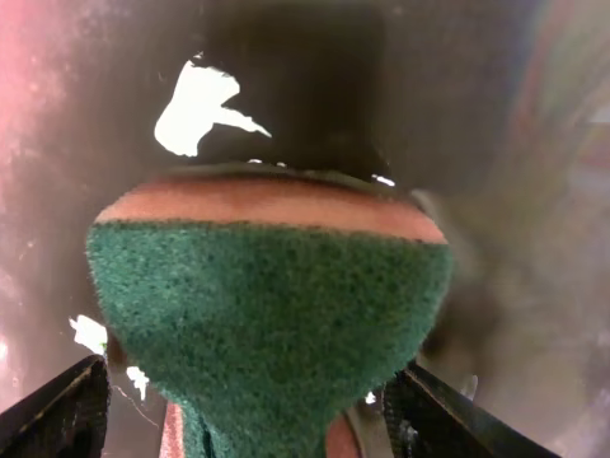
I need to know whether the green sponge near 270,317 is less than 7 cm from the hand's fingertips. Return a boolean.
true
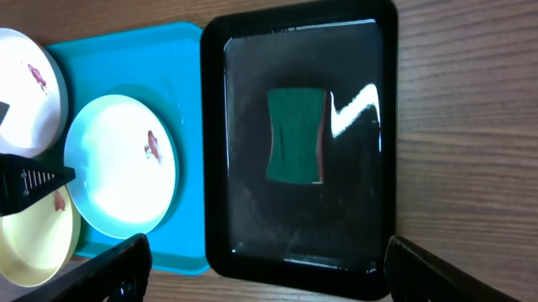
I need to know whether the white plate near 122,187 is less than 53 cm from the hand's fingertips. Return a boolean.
true
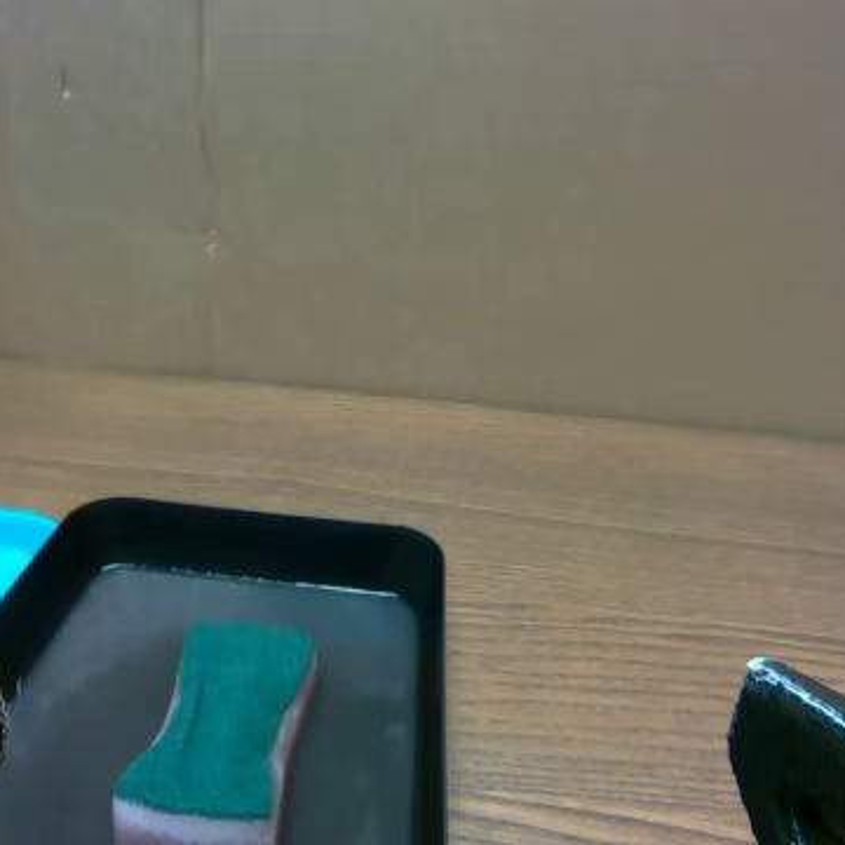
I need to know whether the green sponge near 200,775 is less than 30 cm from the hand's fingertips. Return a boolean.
true
